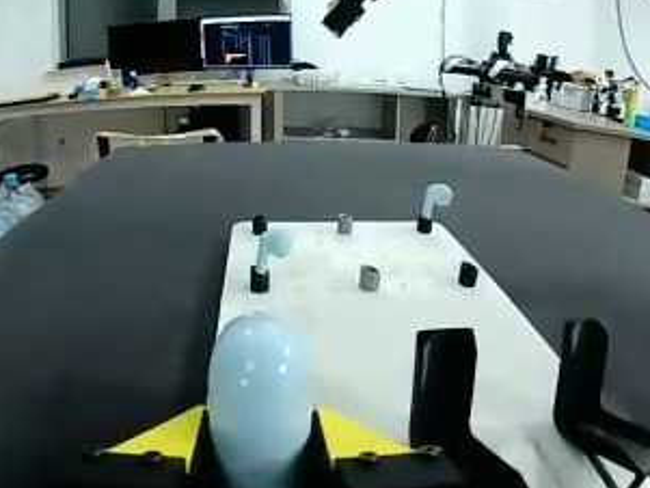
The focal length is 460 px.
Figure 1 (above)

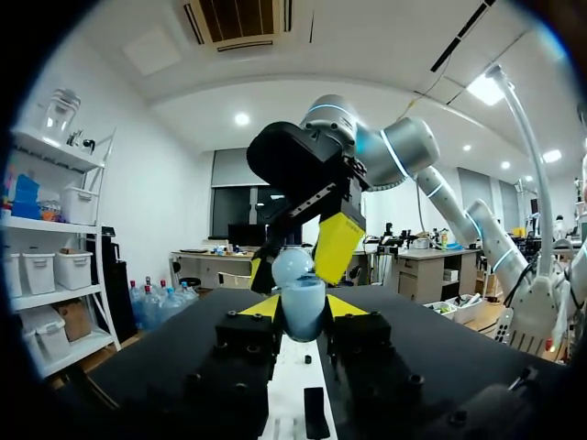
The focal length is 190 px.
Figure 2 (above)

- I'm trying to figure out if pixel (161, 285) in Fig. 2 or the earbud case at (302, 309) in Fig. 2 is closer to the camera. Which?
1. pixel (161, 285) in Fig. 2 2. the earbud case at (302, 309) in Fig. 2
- 2. the earbud case at (302, 309) in Fig. 2
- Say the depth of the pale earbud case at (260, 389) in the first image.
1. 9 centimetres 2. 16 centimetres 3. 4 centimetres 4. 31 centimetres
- 1. 9 centimetres
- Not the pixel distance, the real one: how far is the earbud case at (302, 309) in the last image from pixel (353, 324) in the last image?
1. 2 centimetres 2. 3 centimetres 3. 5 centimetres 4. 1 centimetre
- 2. 3 centimetres
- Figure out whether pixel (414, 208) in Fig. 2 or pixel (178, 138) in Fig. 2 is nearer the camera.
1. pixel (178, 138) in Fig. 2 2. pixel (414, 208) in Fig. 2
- 1. pixel (178, 138) in Fig. 2
